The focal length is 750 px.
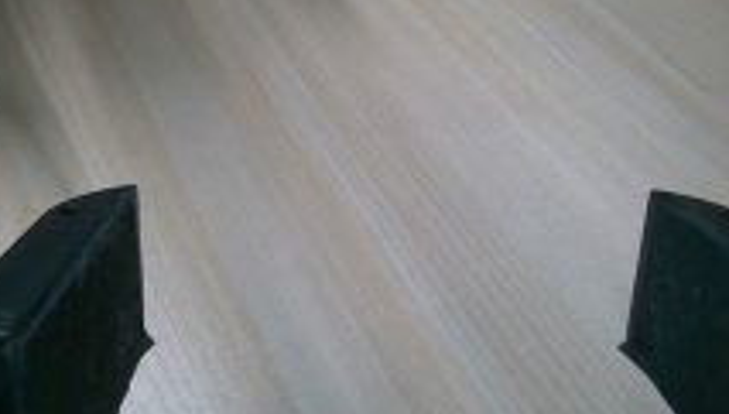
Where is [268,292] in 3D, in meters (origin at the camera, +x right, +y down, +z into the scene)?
(-0.021, 0.019, 0.165)

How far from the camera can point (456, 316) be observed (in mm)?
159

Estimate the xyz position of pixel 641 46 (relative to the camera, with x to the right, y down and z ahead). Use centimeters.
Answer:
(7.3, -4.3, 20.0)

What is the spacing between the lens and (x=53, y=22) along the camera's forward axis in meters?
0.22

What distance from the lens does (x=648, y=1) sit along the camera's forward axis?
0.686ft

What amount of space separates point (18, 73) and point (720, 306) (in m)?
0.20

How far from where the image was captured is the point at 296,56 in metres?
0.21

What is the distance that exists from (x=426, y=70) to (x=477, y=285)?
0.07 meters

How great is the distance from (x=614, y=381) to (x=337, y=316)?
57 mm

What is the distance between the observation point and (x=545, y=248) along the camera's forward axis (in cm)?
16.7

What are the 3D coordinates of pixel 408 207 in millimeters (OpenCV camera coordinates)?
(10, 0, 176)

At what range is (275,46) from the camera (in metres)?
0.21

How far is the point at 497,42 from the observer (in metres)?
0.20

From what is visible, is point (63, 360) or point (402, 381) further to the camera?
point (402, 381)

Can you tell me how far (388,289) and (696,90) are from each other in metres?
0.09

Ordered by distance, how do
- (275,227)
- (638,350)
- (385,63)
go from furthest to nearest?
(385,63) > (275,227) > (638,350)

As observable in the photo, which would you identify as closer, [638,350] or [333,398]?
[638,350]

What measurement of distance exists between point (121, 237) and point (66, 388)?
22 mm

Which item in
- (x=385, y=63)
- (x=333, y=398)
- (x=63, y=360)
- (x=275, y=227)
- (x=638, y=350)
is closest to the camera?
(x=63, y=360)

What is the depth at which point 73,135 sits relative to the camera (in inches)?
7.68

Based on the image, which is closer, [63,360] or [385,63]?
[63,360]

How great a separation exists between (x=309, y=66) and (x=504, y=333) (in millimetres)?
92

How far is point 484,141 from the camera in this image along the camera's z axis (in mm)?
185
